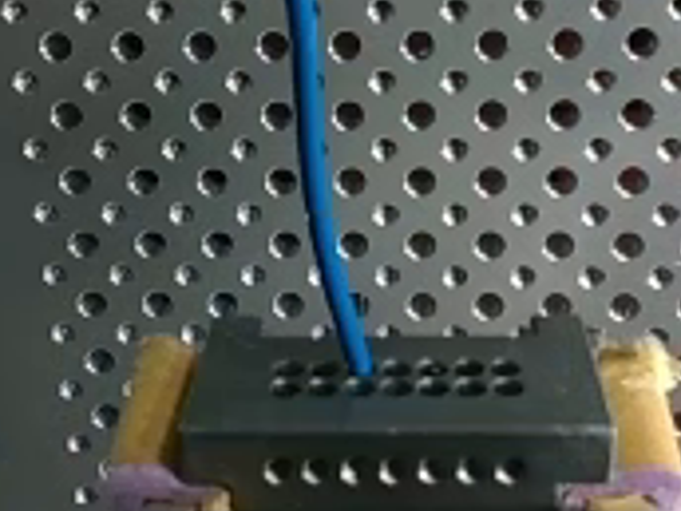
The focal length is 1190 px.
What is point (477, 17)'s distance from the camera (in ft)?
1.04

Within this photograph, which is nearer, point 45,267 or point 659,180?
point 659,180

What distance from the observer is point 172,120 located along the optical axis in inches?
13.24

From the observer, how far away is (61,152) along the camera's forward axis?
343 millimetres

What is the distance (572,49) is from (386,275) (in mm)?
87

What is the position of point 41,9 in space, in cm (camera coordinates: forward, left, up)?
(32.5, 8.1, 6.7)

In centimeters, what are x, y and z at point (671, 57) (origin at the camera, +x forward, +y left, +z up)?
(31.7, -8.9, 5.3)

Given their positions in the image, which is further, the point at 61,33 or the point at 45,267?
the point at 45,267

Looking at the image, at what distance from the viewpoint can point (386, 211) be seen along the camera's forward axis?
1.142 ft

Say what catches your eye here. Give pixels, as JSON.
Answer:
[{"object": "black connector", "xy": [401, 433]}]

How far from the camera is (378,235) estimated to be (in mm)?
347

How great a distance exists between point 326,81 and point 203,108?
0.124 ft

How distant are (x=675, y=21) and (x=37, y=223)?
7.49 inches

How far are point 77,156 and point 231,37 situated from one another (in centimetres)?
5.8

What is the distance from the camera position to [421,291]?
0.35 m

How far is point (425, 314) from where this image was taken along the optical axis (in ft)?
1.18

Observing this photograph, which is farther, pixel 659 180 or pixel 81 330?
pixel 81 330

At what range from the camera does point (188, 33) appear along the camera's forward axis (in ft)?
1.07
